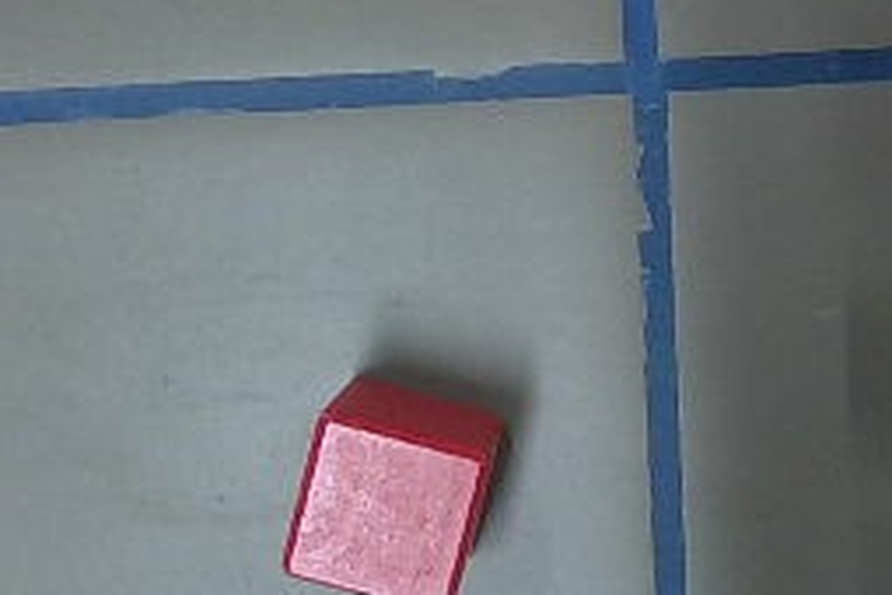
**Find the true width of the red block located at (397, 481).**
5.1 cm

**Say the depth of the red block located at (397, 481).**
45.1 cm

